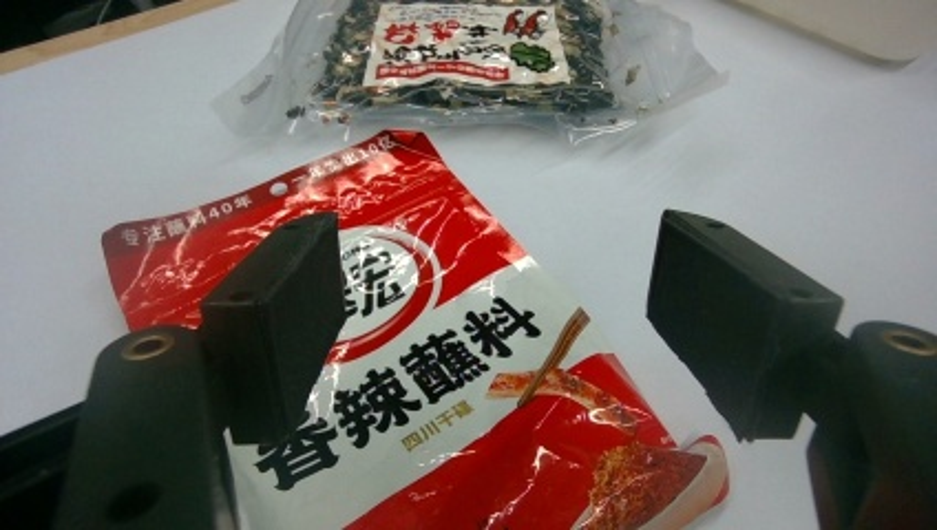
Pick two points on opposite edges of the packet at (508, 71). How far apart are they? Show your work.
Actual size ≈ 27.1 cm
Edges: (253, 71), (714, 71)
Size in pixels = 714 − 253 = 461 px
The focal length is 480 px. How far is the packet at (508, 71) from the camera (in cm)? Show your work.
Depth = focal length × actual size ÷ size in pixels = 480 × 27.1 ÷ 461 = 28.2 cm
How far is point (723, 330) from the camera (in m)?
0.085
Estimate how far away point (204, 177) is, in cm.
24.8
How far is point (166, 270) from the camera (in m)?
0.199
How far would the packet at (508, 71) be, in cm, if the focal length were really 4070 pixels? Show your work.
Depth = focal length × actual size ÷ size in pixels = 4070 × 27.1 ÷ 461 = 239.3 cm
